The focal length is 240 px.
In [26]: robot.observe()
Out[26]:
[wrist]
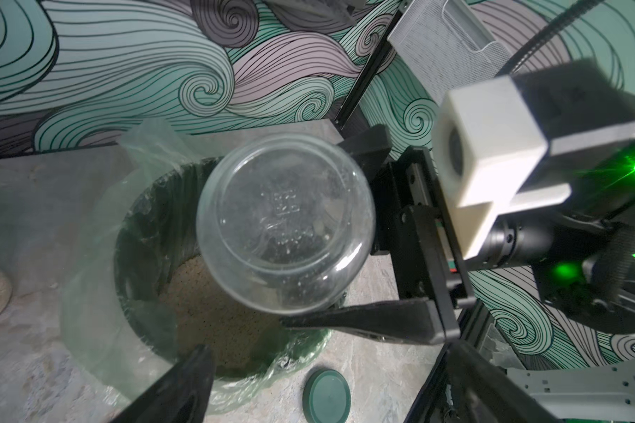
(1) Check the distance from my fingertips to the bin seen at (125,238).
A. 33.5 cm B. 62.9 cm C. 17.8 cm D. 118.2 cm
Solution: C. 17.8 cm
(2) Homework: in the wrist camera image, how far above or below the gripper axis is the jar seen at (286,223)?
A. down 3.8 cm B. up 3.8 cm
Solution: B. up 3.8 cm
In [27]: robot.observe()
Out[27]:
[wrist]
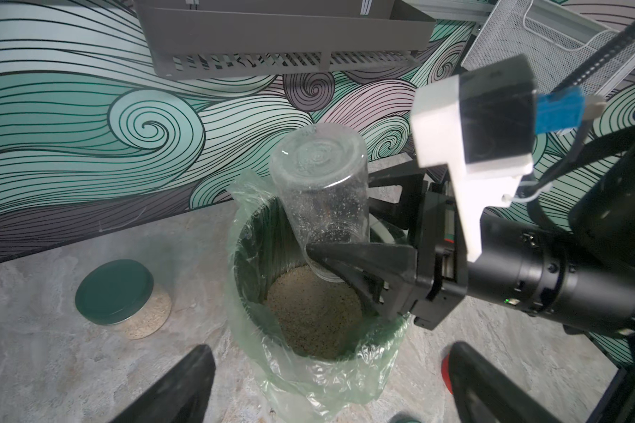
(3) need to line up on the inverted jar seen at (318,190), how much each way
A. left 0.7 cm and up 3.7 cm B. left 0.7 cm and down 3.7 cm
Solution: A. left 0.7 cm and up 3.7 cm
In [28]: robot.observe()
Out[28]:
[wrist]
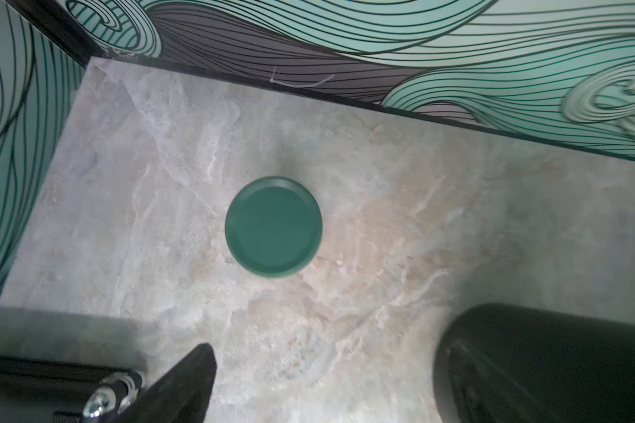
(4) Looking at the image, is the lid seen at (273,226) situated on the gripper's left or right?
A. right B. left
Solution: B. left
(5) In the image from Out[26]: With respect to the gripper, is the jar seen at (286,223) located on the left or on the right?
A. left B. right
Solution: A. left
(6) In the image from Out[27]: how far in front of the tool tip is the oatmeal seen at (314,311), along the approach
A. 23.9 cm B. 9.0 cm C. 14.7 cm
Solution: A. 23.9 cm
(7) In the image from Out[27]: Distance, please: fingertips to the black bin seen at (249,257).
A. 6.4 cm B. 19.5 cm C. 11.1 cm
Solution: B. 19.5 cm
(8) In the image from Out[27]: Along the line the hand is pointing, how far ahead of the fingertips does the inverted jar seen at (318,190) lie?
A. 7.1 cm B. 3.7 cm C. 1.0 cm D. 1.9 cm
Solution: A. 7.1 cm
